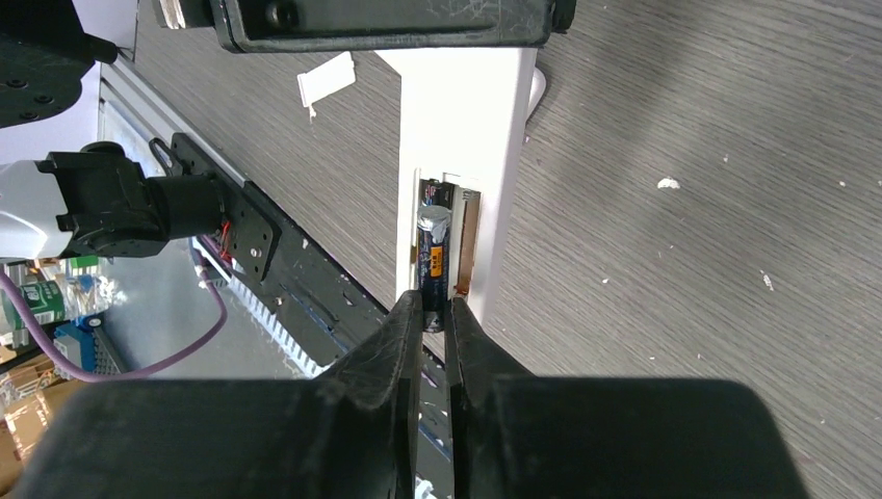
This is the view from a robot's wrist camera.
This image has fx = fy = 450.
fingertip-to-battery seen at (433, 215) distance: 3 cm
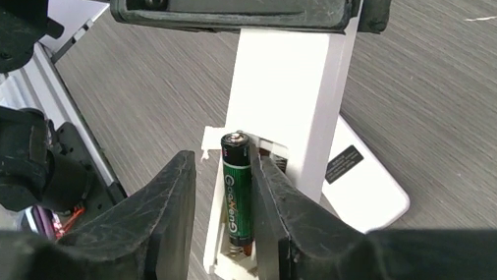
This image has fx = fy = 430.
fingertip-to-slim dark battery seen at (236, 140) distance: 1 cm
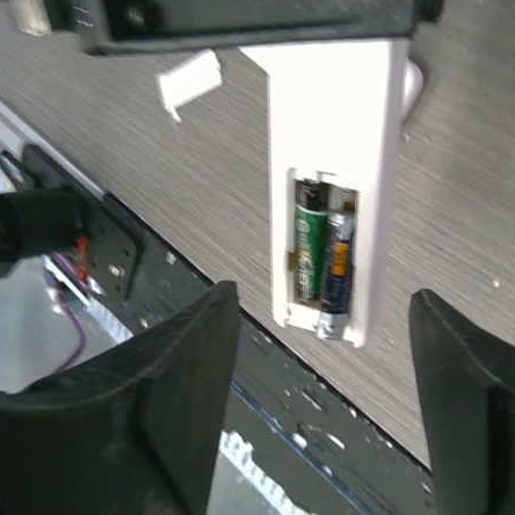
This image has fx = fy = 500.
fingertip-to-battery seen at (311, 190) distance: 3 cm
